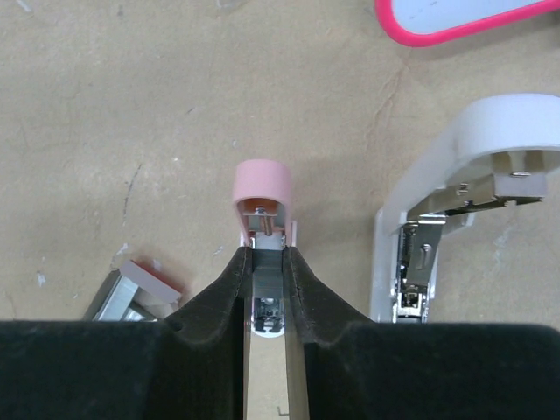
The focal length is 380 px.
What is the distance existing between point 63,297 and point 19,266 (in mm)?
32

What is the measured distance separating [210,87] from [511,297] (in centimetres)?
19.7

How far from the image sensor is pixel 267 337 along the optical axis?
203mm

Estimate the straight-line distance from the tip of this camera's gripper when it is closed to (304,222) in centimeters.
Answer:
6.1

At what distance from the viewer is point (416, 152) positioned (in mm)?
199

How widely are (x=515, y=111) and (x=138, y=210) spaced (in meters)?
0.18

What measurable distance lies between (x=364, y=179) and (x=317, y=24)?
0.08m

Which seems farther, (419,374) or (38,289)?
(38,289)

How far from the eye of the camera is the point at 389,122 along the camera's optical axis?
0.20 metres

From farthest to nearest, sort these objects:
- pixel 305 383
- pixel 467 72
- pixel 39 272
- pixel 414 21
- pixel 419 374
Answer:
pixel 39 272 → pixel 467 72 → pixel 414 21 → pixel 305 383 → pixel 419 374

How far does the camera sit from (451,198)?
0.12 metres

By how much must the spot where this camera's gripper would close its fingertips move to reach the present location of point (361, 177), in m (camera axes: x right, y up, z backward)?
(0.048, 0.035, -0.053)

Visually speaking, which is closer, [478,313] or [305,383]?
[305,383]

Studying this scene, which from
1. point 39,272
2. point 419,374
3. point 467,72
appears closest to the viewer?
point 419,374

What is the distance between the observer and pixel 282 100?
19.9cm

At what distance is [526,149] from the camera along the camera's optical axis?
0.295ft

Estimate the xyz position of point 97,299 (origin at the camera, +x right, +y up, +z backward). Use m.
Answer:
(-0.101, -0.050, -0.206)

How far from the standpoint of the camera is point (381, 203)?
20.3 cm

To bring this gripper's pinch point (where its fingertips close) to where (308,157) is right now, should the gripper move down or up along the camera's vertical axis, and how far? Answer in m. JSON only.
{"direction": "up", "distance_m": 0.045}

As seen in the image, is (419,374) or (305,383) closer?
(419,374)

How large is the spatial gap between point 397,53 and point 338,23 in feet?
0.11

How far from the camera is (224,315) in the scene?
81 millimetres

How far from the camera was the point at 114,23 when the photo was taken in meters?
0.20

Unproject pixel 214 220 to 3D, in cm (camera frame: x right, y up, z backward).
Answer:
(-3.6, -0.6, -20.8)

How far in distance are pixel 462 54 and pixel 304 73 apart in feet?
0.26

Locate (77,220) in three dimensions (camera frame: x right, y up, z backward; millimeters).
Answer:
(-115, -6, -212)

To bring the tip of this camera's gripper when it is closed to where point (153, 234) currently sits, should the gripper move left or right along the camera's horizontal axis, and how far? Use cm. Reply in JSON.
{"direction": "left", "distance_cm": 6.6}
